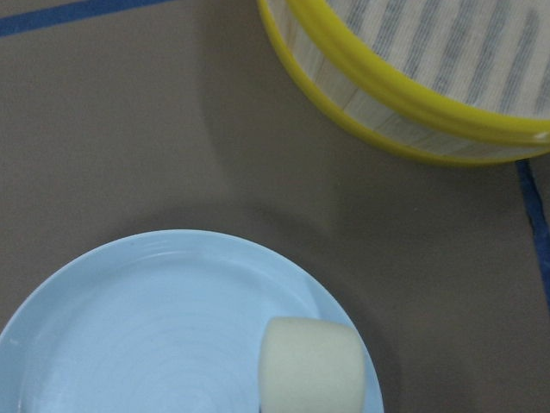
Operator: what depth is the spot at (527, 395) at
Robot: 19.8 cm.
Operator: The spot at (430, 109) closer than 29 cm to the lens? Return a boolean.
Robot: True
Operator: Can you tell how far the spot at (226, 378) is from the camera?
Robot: 19.1 cm.
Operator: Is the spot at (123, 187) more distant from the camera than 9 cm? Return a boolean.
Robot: True
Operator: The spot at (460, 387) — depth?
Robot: 19.8 cm.
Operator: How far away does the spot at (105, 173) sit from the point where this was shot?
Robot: 20.0 cm.
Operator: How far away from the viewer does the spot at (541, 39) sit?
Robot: 18.0 cm.
